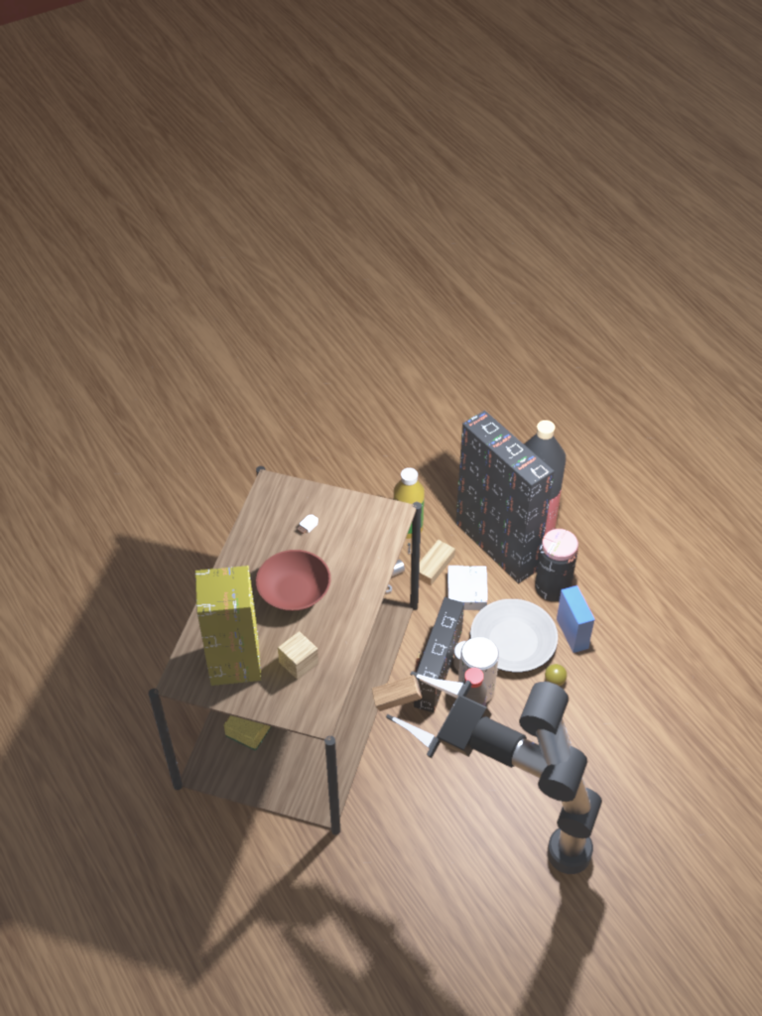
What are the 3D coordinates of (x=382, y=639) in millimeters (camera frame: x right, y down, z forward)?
(3, 240, 2380)

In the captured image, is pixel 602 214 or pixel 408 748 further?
pixel 602 214

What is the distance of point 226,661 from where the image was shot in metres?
1.93

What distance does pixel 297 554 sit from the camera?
82.80 inches

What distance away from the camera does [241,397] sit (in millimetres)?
2779

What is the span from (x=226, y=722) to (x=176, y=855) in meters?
0.24

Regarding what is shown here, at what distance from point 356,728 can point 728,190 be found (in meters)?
1.76

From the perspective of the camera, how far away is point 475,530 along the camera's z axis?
2.50 metres

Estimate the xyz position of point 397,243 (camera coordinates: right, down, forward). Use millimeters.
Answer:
(39, -629, 3099)

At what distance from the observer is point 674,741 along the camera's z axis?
88.62 inches

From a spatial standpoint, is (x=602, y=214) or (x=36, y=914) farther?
(x=602, y=214)

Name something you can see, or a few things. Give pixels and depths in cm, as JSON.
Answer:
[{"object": "cube", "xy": [298, 655], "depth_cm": 196.0}]

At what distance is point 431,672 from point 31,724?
0.70 m

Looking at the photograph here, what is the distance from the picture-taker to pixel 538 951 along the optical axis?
79.53 inches

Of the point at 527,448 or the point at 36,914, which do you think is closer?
the point at 36,914

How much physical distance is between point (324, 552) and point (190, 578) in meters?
0.44

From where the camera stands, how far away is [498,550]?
8.073ft

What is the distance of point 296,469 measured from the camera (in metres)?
2.65
